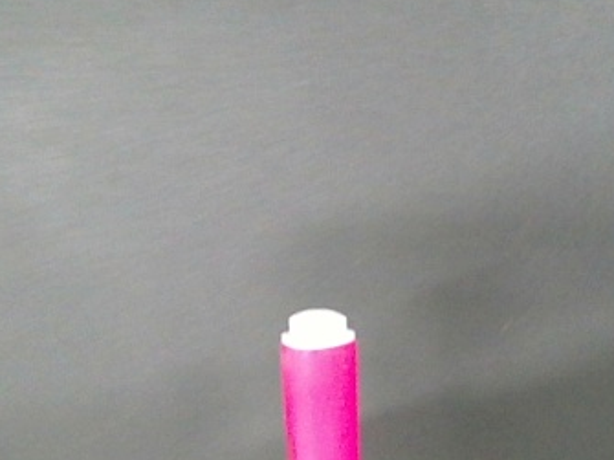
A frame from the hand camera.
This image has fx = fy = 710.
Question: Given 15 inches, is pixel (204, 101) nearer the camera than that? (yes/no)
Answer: yes

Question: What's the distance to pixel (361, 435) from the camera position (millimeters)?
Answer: Depth: 232 millimeters.

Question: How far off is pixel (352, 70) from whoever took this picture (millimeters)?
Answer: The depth is 221 millimeters.

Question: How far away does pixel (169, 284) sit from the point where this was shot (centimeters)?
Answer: Around 23.1 centimeters.

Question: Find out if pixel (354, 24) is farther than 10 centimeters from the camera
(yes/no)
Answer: yes

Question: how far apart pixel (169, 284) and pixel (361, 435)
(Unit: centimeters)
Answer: It comes to 8.0 centimeters.

